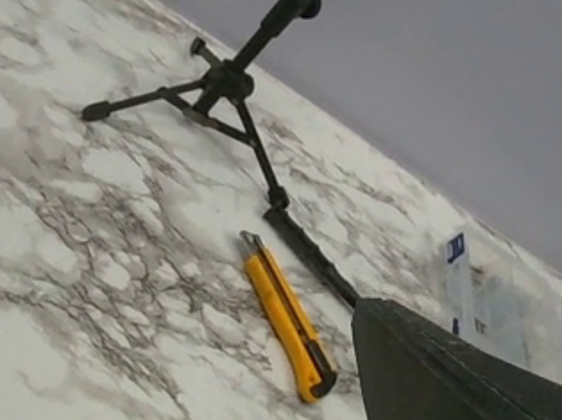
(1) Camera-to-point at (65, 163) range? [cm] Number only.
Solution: 51.0
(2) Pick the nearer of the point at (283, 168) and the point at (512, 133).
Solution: point at (283, 168)
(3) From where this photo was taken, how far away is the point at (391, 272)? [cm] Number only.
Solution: 69.6
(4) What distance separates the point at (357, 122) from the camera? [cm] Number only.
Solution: 81.5
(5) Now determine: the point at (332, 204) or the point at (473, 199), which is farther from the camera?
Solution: point at (473, 199)
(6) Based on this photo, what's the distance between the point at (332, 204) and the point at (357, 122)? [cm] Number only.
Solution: 15.1
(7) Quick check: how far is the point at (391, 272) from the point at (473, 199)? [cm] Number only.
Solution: 23.2
